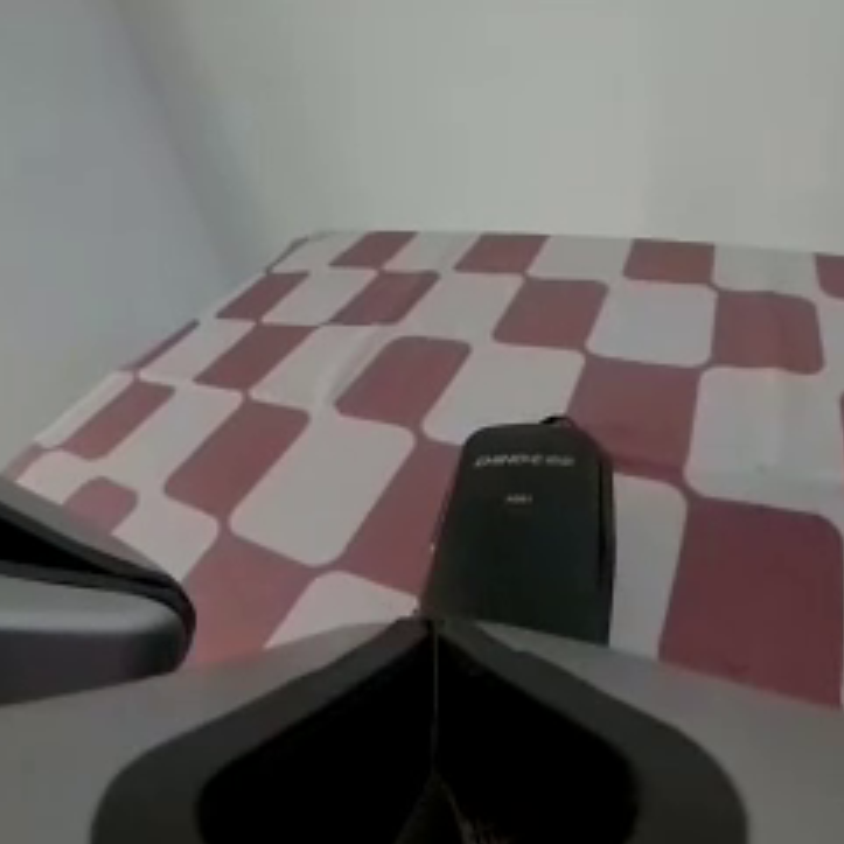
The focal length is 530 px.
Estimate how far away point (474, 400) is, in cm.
29.6
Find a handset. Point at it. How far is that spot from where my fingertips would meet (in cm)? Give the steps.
Where the fingertips would meet: pixel (402, 604), depth ~ 10.7 cm
Handset: pixel (520, 530), depth ~ 15.2 cm
Ahead = object depth - fingertip depth = 15.2 - 10.7 = 4.5 cm
Right of the fingertips ~ 3.2 cm
Down from the fingertips ~ -0.1 cm
Distance = sqrt(ahead**2 + right**2 + down**2) = sqrt(4.5**2 + 3.2**2 + (-0.1)**2) = 5.5 cm
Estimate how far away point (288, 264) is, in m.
0.53
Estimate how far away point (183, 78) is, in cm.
117.6
